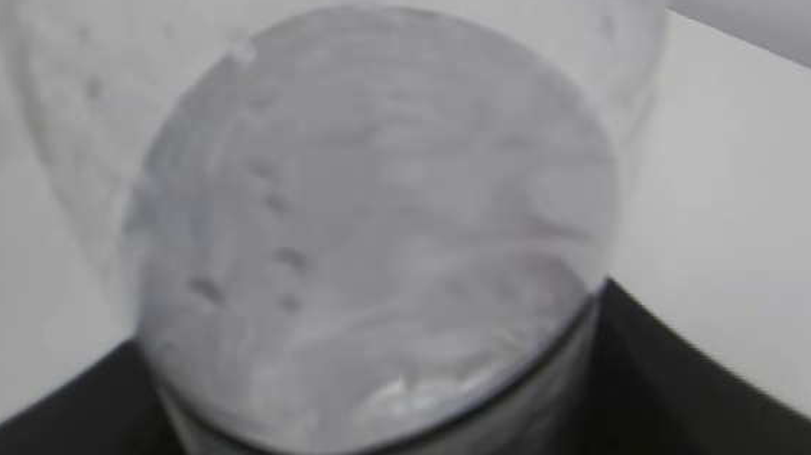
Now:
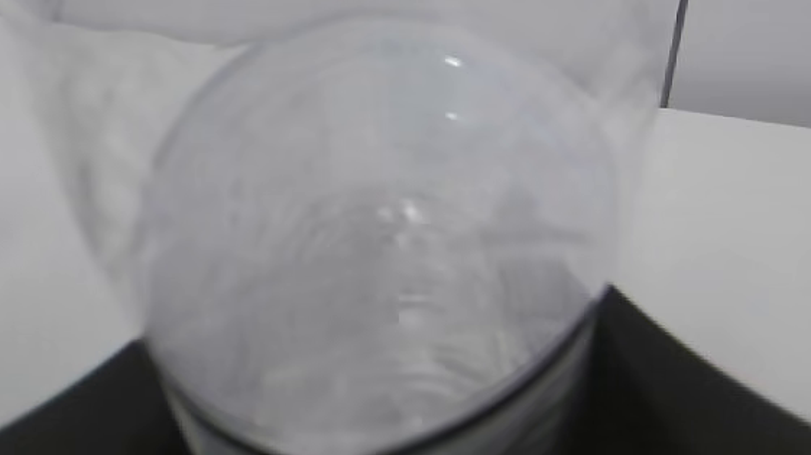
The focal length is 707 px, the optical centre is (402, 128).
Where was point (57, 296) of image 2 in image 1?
[242, 55]
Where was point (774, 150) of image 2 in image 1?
out of view
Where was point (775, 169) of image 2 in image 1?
out of view
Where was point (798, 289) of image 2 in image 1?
out of view
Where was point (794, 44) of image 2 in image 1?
out of view
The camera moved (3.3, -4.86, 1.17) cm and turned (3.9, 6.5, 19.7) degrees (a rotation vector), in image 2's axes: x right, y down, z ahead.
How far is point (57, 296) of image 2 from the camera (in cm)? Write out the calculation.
Same point in image 1: (242, 55)
Lens distortion: small
With the camera's turn undone = (242, 55) rotated by (-3.9, -6.5, -19.7) degrees = (149, 175)
Parallax in y = 175 - 296 = -121 px
Pixels from centre = 175 - 128 = 47 px
Depth = (focal length * move down - pixels from centre * move ahead) / parallax = (707 * (-4.86) - 47 * 1.17) / (-121) = (-3436.02 - 54.99) / (-121) = -3491.01 / (-121) = 28.9 cm
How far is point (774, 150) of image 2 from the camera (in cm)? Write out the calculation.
Same point in image 1: out of view, so can't triangulate
Depth ~ 33.6 cm
